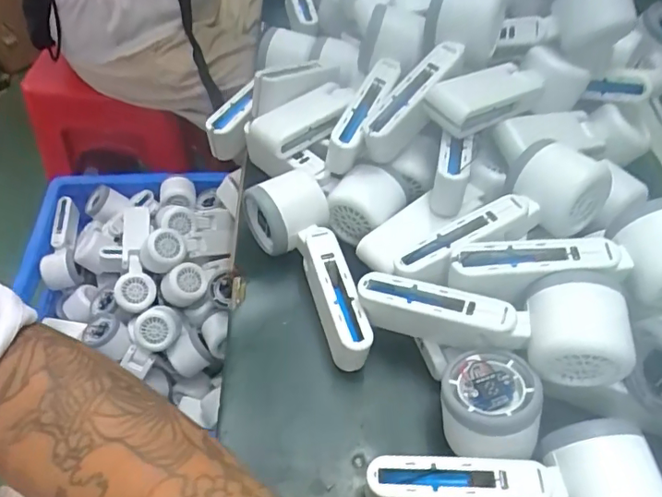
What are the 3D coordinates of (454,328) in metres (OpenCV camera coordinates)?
(0.079, 0.051, 0.341)

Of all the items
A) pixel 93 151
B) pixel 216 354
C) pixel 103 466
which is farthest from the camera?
pixel 93 151

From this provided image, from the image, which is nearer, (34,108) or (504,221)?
(504,221)

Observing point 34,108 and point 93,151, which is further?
point 93,151

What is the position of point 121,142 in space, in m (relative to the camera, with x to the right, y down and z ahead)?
(-0.452, -0.228, 1.137)

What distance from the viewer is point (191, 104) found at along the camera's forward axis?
39.03 inches

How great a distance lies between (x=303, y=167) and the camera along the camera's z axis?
0.446m

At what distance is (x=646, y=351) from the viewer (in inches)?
12.65

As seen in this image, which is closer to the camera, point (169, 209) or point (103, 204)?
point (169, 209)

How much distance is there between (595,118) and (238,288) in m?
0.344

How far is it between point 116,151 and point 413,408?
1.033 metres

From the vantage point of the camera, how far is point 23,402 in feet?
0.871

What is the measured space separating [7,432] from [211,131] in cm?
29.8

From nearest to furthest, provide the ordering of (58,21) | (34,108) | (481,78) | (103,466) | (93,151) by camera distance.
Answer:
(103,466)
(481,78)
(58,21)
(34,108)
(93,151)

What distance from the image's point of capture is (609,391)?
0.347 metres

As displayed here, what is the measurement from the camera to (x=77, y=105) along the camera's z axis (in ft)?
3.311

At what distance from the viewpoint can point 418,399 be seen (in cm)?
36.8

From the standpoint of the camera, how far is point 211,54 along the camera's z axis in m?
0.988

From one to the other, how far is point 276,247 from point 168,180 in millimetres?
535

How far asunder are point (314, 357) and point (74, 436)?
17.5cm

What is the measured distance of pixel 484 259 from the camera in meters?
0.347

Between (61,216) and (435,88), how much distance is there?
71.9 centimetres

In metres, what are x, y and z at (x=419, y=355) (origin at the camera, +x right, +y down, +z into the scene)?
(0.064, 0.078, 0.389)
